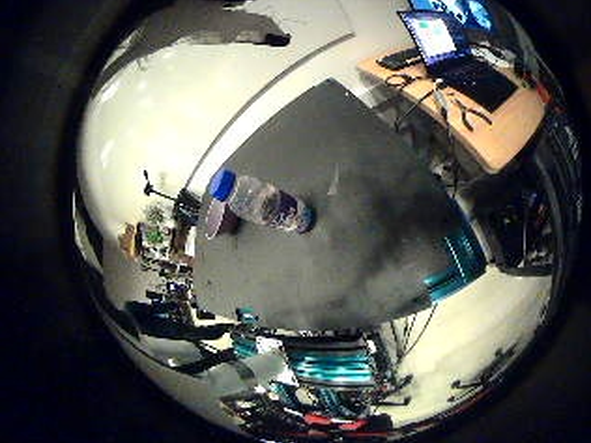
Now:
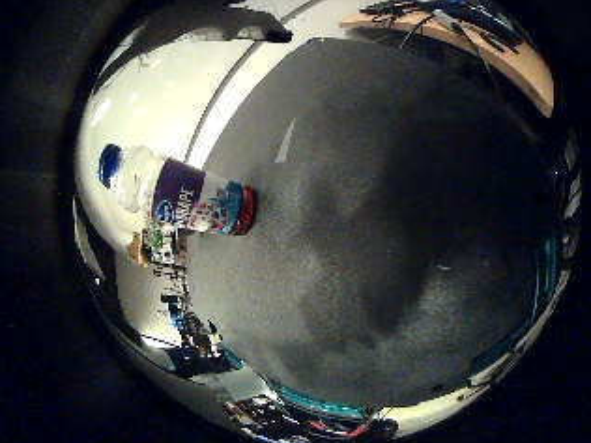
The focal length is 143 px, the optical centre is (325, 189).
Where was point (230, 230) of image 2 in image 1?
[303, 230]
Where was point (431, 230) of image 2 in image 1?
[402, 226]
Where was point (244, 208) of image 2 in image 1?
[312, 217]
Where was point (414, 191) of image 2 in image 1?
[397, 213]
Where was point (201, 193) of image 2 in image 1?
[298, 209]
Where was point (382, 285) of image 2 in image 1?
[387, 245]
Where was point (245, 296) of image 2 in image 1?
[308, 269]
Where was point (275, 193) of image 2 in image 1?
[332, 210]
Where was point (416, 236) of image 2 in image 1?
[397, 228]
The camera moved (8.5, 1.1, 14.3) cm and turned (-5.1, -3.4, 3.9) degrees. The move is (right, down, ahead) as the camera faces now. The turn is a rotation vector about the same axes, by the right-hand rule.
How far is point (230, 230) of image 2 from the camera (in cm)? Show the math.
Same point in image 1: (303, 230)
Lens distortion: too large to triangulate
Depth ≈ 13.9 cm
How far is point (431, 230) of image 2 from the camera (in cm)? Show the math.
Same point in image 1: (402, 226)
Lens distortion: too large to triangulate
Depth ≈ 6.1 cm
